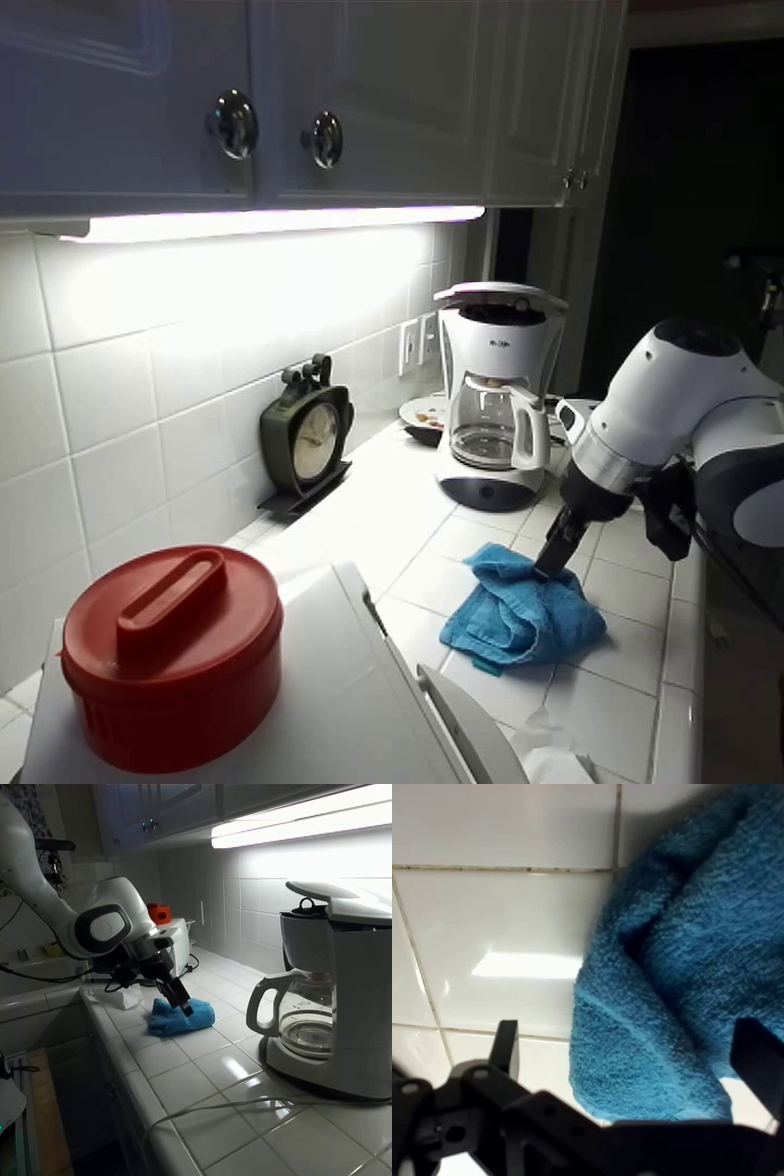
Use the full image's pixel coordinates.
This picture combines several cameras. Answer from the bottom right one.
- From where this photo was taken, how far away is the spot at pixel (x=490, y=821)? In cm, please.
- I'd estimate 17.1cm.
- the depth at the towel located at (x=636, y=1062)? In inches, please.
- Maybe 7.5in.
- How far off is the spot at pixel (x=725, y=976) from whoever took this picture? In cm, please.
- Roughly 17.1cm from the viewpoint.
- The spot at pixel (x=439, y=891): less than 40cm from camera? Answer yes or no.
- yes
